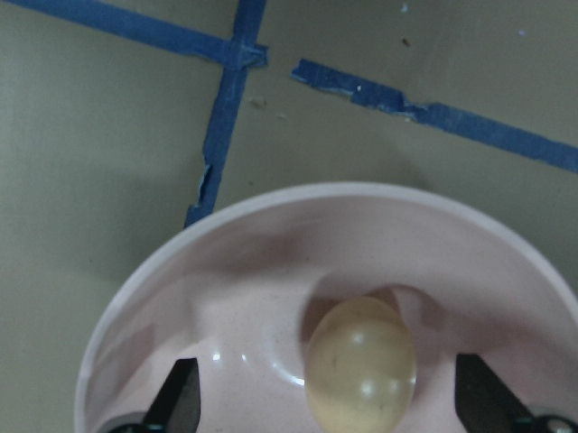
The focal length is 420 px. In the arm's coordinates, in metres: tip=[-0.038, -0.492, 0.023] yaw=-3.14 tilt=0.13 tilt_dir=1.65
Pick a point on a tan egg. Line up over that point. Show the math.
Tan egg: pixel (361, 364)
Where the gripper would land: (323, 367)
Gap right in the image ≈ 0.012 m
Gap up in the image ≈ 0.008 m
Image right, in the arm's axes = (cos(yaw), sin(yaw)) = (cos(-3.14), sin(-3.14)) = (-1.000, -0.002)
Image up, in the arm's axes = (-sin(yaw), cos(yaw)) = (0.002, -1.000)
Move = gap right · image right + gap up · image up = 0.012 · (-1.000, -0.002) + 0.008 · (0.002, -1.000) = (-0.012, -0.008) m
Target = tip + move = (-0.038, -0.492) + (-0.012, -0.008) = (-0.050, -0.500) m
Distance to move = √((-0.012)² + (-0.008)²) = 0.014 m
Lined up before moving (within 0.02 m)? 0.014 < 0.02, so yes
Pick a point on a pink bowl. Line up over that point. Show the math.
Pink bowl: pixel (225, 270)
Where the gripper would land: (323, 367)
Gap right in the image ≈ -0.038 m
Gap up in the image ≈ 0.036 m
Image right, in the arm's axes = (cos(yaw), sin(yaw)) = (cos(-3.14), sin(-3.14)) = (-1.000, -0.002)
Image up, in the arm's axes = (-sin(yaw), cos(yaw)) = (0.002, -1.000)
Move = gap right · image right + gap up · image up = -0.038 · (-1.000, -0.002) + 0.036 · (0.002, -1.000) = (0.038, -0.036) m
Target = tip + move = (-0.038, -0.492) + (0.038, -0.036) = (0.000, -0.528) m
Distance to move = √(0.038² + (-0.036)²) = 0.052 m
Lined up before moving (within 0.02 m)? 0.052 ≥ 0.02, so no
